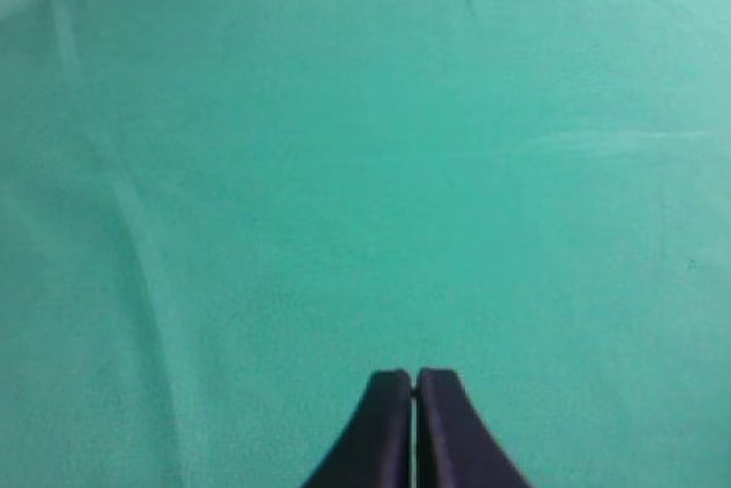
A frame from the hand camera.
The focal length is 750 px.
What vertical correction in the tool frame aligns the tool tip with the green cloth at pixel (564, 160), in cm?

3 down

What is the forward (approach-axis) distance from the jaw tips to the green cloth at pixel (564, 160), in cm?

26

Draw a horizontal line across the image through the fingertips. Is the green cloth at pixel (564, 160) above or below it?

above

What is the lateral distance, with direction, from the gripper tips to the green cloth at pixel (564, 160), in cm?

8 right

